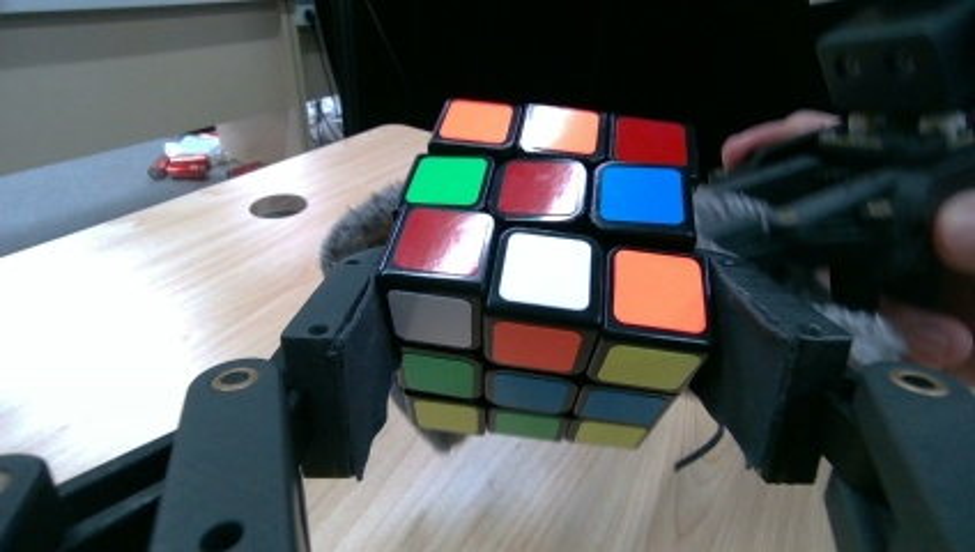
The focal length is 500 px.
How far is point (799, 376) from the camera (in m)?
0.065
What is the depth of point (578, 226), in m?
0.096
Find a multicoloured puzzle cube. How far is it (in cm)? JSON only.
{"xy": [543, 274], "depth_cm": 8.8}
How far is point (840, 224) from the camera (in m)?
0.141
